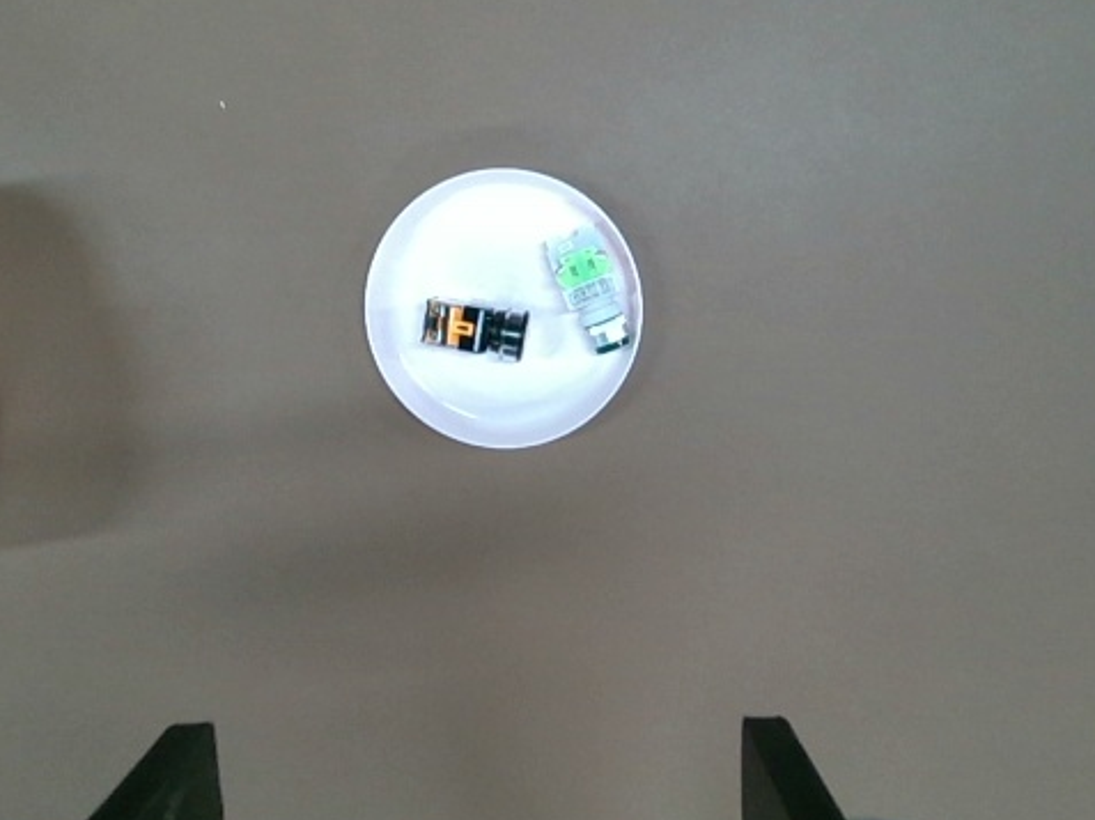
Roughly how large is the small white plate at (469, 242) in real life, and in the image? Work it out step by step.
Real size ≈ 18.3 cm
Edge pixels: (503, 171), (503, 446)
Size in the image = 446 - 171 = 275 px
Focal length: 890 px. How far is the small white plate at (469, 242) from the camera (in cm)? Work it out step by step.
Distance from the camera = focal length × real size / size in the image = 890 × 18.3 / 275 = 59.2 cm
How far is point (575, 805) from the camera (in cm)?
67.0
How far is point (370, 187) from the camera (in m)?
0.60
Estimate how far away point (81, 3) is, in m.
0.59
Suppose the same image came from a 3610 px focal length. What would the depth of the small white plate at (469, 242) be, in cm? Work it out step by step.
Distance from the camera = focal length × real size / size in the image = 3610 × 18.3 / 275 = 240.2 cm
